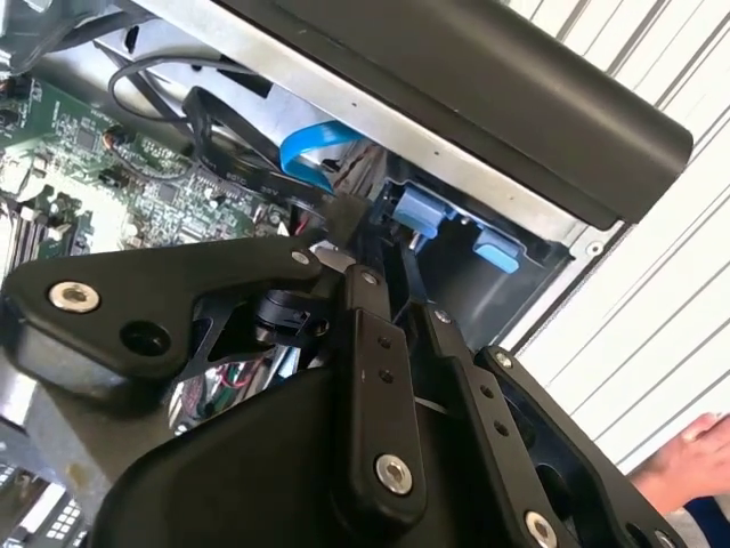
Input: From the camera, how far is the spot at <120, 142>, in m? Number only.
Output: 0.28
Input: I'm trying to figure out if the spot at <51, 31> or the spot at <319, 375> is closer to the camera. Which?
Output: spot at <319, 375>
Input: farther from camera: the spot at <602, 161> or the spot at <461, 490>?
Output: spot at <602, 161>
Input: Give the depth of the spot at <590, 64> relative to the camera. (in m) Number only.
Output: 0.13
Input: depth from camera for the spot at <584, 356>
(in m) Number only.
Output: 0.37
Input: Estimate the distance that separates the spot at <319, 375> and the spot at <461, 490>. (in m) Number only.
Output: 0.03
